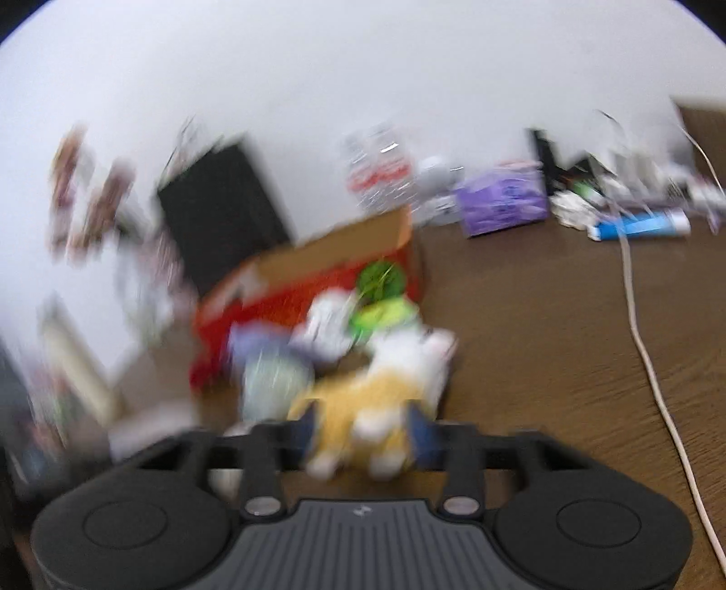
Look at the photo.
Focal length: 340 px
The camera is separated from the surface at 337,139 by 0.609m.
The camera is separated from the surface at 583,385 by 0.200m.
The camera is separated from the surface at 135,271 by 0.868m.
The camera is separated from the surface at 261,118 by 0.596m.
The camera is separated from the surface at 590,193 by 0.400m.
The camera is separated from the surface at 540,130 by 0.509m.
